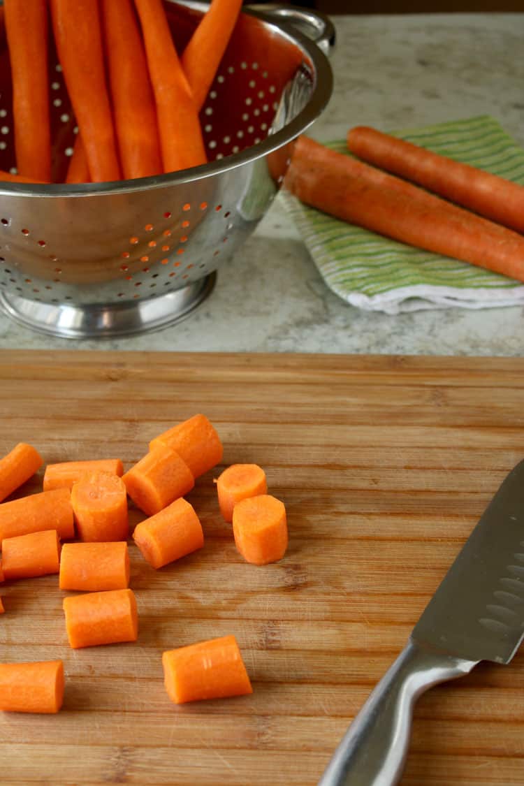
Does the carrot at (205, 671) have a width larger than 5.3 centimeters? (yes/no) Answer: No.
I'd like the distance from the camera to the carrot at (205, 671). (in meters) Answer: 0.598 meters.
